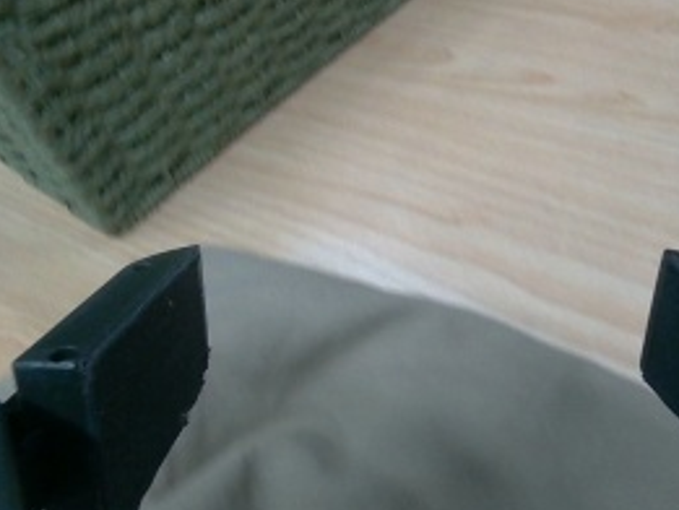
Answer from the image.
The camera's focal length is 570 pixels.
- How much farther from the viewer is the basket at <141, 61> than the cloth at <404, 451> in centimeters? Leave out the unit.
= 6.4
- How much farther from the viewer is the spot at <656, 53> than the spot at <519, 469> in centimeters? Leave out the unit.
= 11.9
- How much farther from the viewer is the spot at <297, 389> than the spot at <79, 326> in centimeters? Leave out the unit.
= 8.7
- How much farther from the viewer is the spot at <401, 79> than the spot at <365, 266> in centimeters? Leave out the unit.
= 6.1
